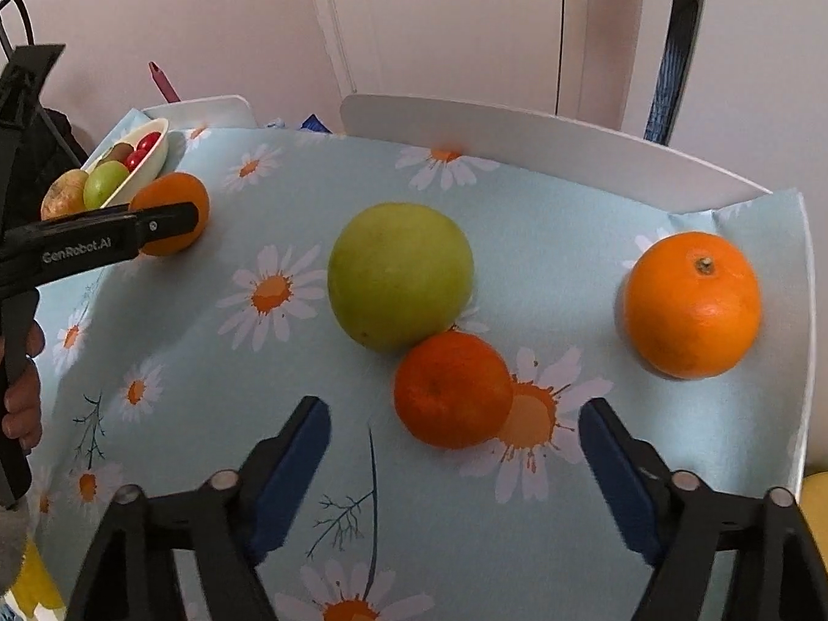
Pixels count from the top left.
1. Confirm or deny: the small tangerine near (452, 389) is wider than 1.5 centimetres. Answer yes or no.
yes
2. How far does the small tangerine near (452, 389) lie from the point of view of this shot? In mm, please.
That's 108 millimetres.
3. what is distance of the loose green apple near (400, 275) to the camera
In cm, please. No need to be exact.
12 centimetres or so.
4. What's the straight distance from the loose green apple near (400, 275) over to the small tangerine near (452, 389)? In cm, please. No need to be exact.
About 4 centimetres apart.
